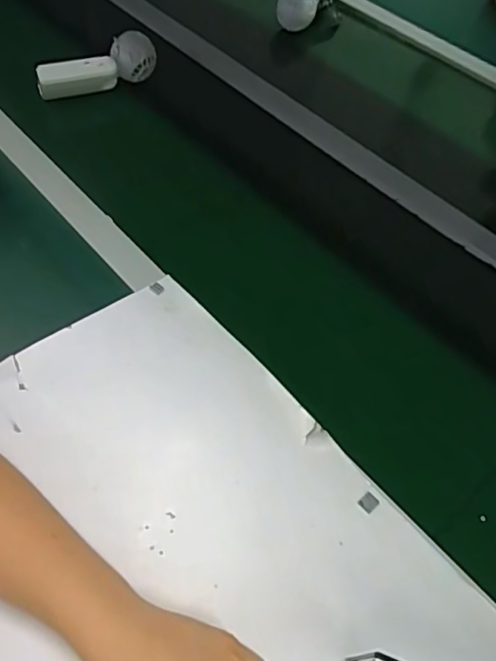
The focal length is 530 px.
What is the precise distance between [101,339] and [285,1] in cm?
66.4

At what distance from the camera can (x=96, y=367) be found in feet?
1.548

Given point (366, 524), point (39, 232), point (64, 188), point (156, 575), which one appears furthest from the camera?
point (64, 188)

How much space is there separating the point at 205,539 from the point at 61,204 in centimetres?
43.6

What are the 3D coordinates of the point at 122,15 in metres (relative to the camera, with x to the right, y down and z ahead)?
(-0.256, -0.639, 1.051)

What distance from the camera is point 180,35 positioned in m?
0.975

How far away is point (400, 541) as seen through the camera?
16.70 inches

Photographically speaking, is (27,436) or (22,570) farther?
(27,436)

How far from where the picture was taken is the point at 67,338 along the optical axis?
488 millimetres

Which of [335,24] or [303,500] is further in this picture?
[335,24]

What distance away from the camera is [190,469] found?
43.0 centimetres

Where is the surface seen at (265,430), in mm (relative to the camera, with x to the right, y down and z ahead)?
(14, 85, 454)

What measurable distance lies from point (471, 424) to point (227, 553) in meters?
0.411

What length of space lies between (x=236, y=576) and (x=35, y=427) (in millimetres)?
206

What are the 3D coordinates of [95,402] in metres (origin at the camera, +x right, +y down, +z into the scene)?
(-0.135, 0.063, 0.456)

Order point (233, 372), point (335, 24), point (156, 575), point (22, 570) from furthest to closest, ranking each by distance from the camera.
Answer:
1. point (335, 24)
2. point (233, 372)
3. point (156, 575)
4. point (22, 570)

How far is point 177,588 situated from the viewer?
381mm

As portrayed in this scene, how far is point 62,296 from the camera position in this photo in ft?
1.791

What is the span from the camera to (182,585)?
0.383 m

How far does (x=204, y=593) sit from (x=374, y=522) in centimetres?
14.5

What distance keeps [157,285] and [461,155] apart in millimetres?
749

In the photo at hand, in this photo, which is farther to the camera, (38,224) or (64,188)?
(64,188)

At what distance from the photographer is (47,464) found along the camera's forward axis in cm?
42.5
